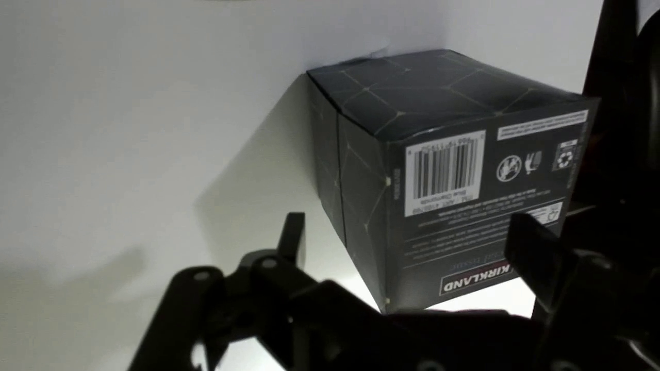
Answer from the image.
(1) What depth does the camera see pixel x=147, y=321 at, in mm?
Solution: 322 mm
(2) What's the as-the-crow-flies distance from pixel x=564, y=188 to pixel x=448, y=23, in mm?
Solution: 148 mm
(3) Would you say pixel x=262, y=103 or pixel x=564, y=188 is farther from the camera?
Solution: pixel x=262, y=103
